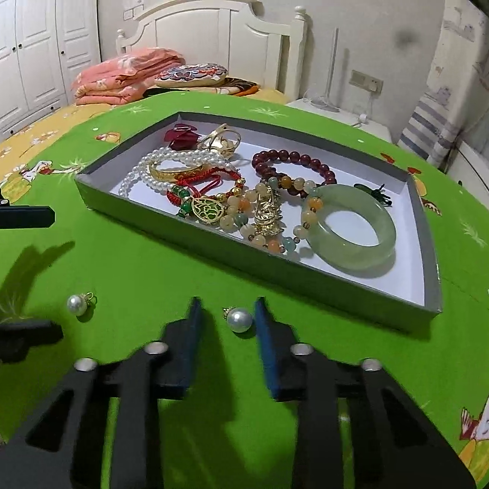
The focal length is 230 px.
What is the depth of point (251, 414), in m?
0.09
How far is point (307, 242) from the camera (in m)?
0.16
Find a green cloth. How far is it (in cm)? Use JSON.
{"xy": [135, 271], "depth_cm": 14.7}
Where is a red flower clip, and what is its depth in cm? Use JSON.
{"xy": [182, 137], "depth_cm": 22.9}
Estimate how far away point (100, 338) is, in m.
0.12
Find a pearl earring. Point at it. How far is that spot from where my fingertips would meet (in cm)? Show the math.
Where the fingertips would meet: at (229, 312), depth ≈ 12.9 cm
Pearl earring: at (240, 320), depth ≈ 11.7 cm
Ahead = object depth − fingertip depth = 11.7 − 12.9 = -1.2 cm
Right of the fingertips ≈ 0.6 cm
Down from the fingertips ≈ 0.1 cm
Straight-line distance = √(ahead² + right² + down²) = √((-1.2)² + 0.6² + 0.1²) = 1.3 cm
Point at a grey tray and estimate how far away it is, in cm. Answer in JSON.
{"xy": [263, 260], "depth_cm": 12.5}
